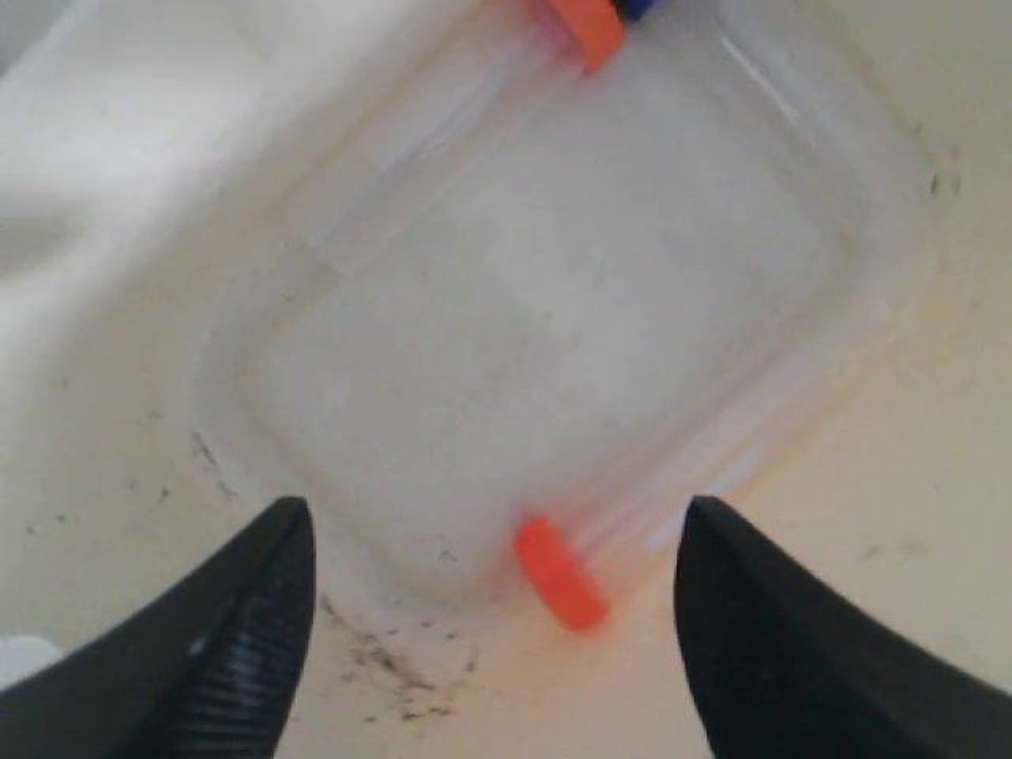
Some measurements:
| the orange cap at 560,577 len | 4.2 centimetres. |
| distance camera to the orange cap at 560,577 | 24.9 centimetres. |
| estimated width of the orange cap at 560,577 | 1.7 centimetres. |
